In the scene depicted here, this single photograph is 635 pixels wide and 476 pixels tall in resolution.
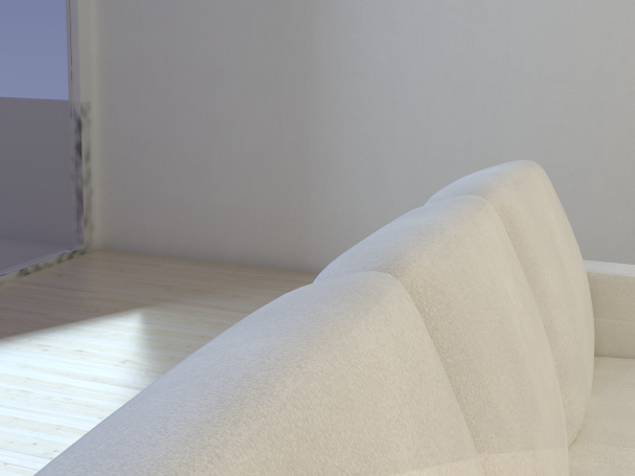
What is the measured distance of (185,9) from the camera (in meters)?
4.43

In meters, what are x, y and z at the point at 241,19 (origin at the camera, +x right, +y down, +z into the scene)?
(-0.36, -1.03, 4.35)

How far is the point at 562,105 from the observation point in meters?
3.92

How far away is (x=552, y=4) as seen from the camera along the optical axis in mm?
3858

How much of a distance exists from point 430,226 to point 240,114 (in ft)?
10.7

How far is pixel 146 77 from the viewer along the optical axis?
4574 mm

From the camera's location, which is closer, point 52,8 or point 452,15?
point 452,15

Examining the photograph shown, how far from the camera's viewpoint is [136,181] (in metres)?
4.71

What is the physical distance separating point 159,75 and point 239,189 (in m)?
0.69

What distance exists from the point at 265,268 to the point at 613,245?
1624 millimetres

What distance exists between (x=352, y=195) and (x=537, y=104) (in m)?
0.94

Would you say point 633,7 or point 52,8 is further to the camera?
point 52,8

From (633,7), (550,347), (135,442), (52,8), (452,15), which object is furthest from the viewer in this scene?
(52,8)

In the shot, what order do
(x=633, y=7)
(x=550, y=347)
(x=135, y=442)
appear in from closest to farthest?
1. (x=135, y=442)
2. (x=550, y=347)
3. (x=633, y=7)

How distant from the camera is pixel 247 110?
442cm

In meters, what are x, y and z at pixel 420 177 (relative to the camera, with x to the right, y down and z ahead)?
(0.46, -0.27, 4.20)

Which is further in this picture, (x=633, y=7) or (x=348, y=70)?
(x=348, y=70)

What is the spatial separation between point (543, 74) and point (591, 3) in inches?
13.5

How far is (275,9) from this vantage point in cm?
428

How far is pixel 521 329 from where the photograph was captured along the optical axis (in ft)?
4.42

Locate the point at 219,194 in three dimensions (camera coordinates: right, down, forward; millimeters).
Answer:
(-485, -217, 4563)

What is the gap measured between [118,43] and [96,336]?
1.76 metres

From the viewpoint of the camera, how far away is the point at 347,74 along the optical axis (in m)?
4.22
